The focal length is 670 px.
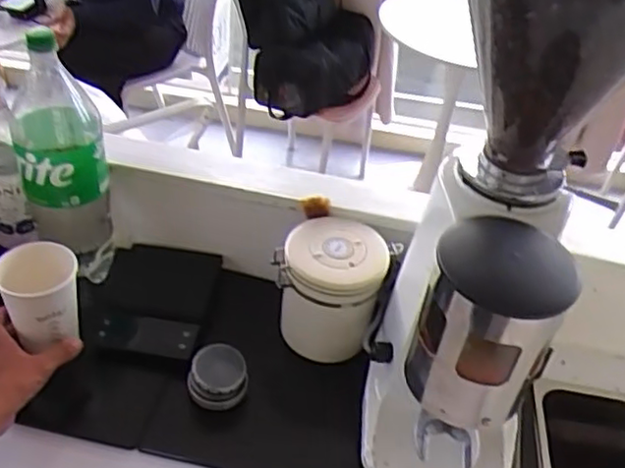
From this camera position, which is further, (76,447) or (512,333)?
(76,447)

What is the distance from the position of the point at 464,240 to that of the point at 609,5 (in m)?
0.214

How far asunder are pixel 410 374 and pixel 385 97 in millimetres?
1644

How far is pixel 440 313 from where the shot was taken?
0.584 meters

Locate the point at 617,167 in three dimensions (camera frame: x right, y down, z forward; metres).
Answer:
(1.160, -0.252, 2.543)

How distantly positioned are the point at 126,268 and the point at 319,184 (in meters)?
0.304

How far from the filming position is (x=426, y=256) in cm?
77.8

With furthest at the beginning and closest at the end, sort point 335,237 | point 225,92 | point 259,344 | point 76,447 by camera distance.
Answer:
point 225,92 → point 259,344 → point 335,237 → point 76,447

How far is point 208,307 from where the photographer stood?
0.943m

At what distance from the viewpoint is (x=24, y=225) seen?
854 mm

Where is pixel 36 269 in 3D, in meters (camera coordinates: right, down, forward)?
(-0.289, 0.038, 0.701)

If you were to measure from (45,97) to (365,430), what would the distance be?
0.522 meters

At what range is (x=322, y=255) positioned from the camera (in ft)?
2.556

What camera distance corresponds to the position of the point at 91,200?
80.1 centimetres

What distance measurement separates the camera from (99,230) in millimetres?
866

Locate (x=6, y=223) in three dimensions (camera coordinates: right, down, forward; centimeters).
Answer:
(-39.1, -1.3, 85.4)

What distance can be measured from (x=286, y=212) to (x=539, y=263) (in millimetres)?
363

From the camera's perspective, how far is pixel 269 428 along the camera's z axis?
91.3cm

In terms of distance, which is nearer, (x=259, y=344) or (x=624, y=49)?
(x=624, y=49)

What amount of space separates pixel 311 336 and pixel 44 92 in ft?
1.382

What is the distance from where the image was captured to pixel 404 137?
2.422 m

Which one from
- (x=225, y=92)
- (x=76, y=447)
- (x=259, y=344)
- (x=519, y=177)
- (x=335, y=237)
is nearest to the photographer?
(x=519, y=177)

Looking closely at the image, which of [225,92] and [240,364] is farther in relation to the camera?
[225,92]
